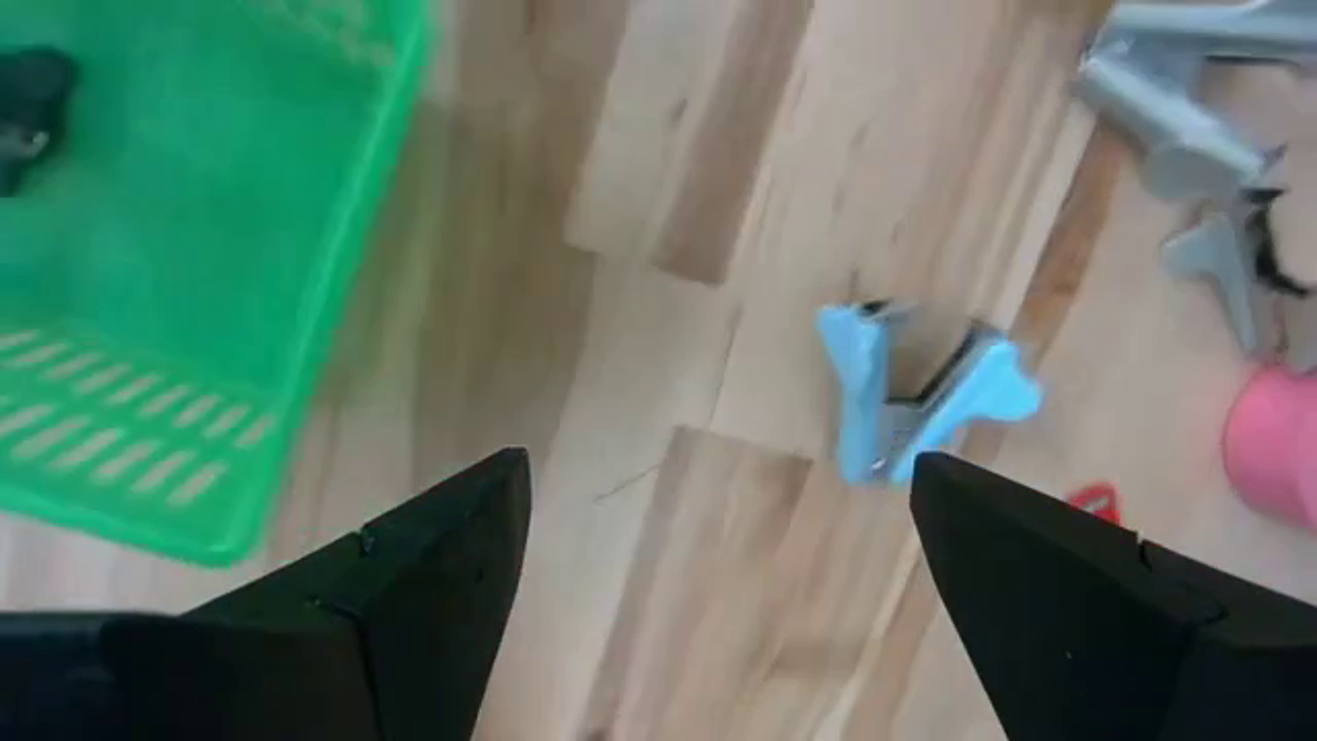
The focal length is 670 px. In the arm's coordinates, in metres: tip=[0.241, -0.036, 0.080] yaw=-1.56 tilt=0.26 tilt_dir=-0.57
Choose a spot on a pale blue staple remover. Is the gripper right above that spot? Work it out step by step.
Pale blue staple remover: at (920, 398)
Going straight down, the gripper lands at: (656, 406)
Gap right in the picture ≈ 0.072 m
Gap up in the picture ≈ 0.002 m
Picture right, in the arm's axes = (cos(yaw), sin(yaw)) = (cos(-1.56), sin(-1.56)) = (0.011, -1.000)
Picture up, in the arm's axes = (-sin(yaw), cos(yaw)) = (1.000, 0.011)
Move = gap right × picture right + gap up × picture up = 0.072 × (0.011, -1.000) + 0.002 × (1.000, 0.011) = (0.003, -0.072) m
New position = tip + move = (0.241, -0.036) + (0.003, -0.072) = (0.244, -0.108) m
Length of the move = √(0.003² + (-0.072)²) = 0.072 m
Lined up (within 0.02 m)? 0.072 ≥ 0.02, so no
